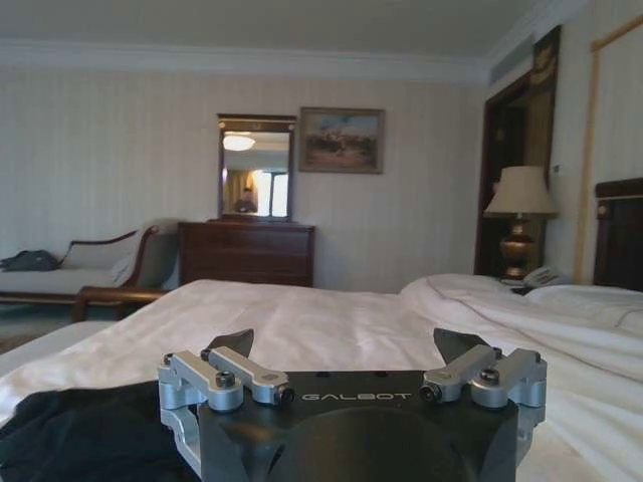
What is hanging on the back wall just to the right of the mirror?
A framed picture
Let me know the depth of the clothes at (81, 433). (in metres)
0.46 m
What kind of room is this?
A bedroom, like a hotel room
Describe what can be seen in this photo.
A bedroom is seen from the camera of a robot gripper, with a large bed covered in rumpled white bedding and some dark fabric at its lower left. Against the far wall are a wooden dresser with a mirror, a framed picture and a long upholstered seat. A lamp and a telephone are beside the bed on the right.
